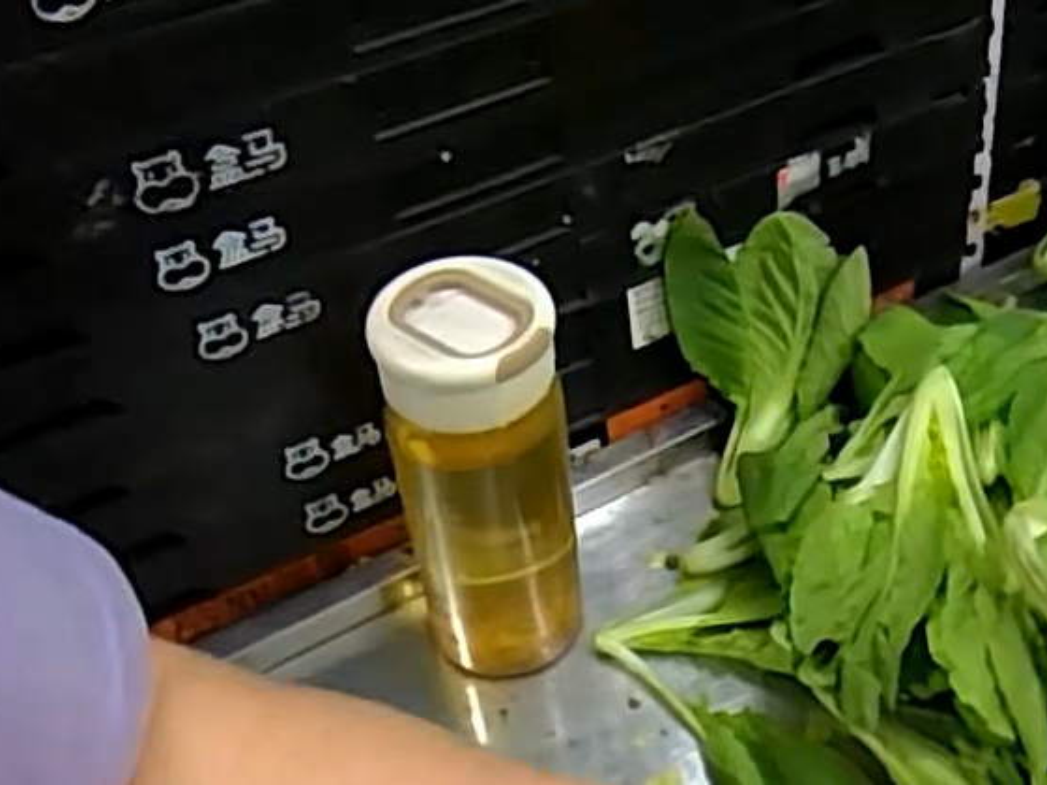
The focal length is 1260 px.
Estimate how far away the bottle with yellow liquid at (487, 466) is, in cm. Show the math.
Edge pixels: (454, 256), (492, 676)
Real span ≈ 18.3 cm
Span in the image = sqrt((492 - 454)^2 + (676 - 256)^2) = 422 px
Distance = focal length * real span / span in the image = 1260 * 18.3 / 422 = 54.6 cm
